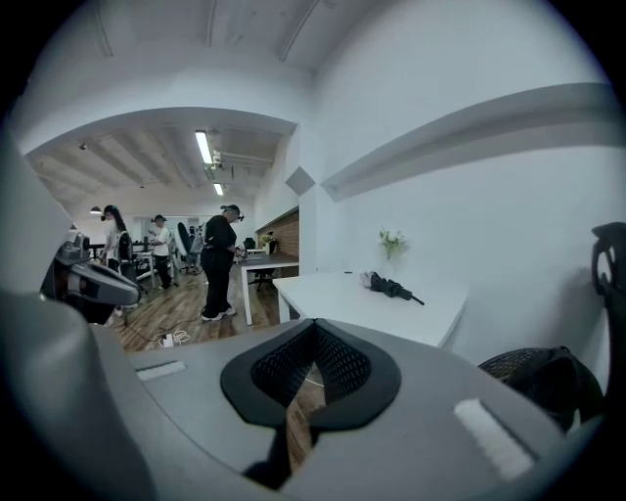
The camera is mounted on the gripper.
What's the camera depth reading for the umbrella seen at (x=394, y=289)? (Unit: m)
0.5 m
Judging from the image, how far is the umbrella seen at (x=394, y=289) from pixel (x=296, y=139)? (Unit: m)
1.5 m
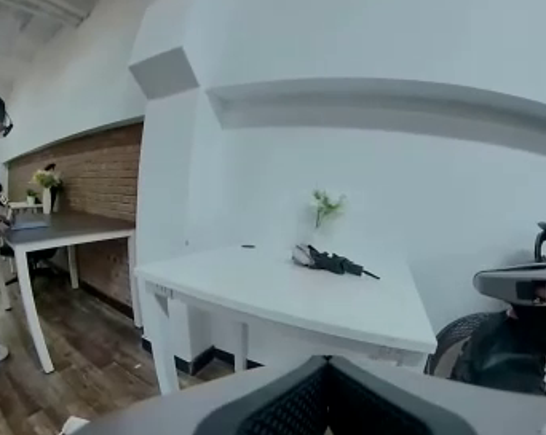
What's the camera depth reading for pixel (x=163, y=198)? (Unit: m)
1.2 m
Judging from the image, how far is pixel (x=519, y=174) from the umbrella seen at (x=331, y=262)? (Unit: m)
0.9 m
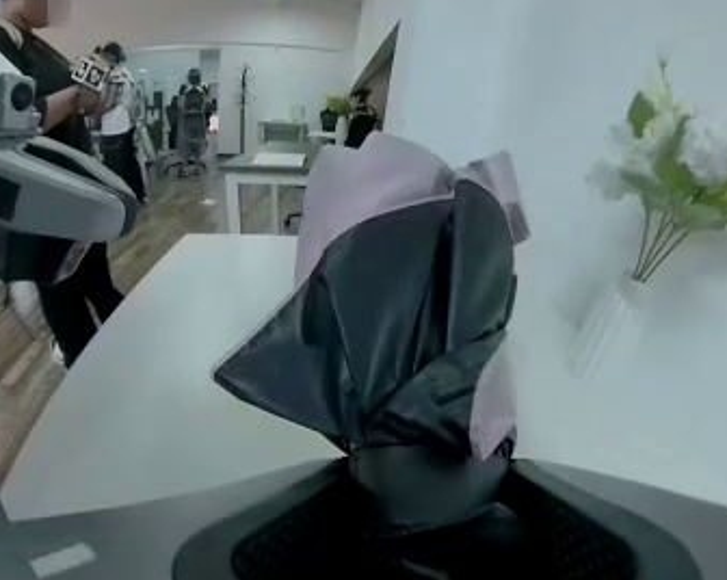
What's the camera depth reading for the umbrella seen at (x=386, y=321)? (Unit: m)
0.1 m
Judging from the image, how far is pixel (x=262, y=68) from the umbrella seen at (x=386, y=321)? (Unit: m)
5.8 m
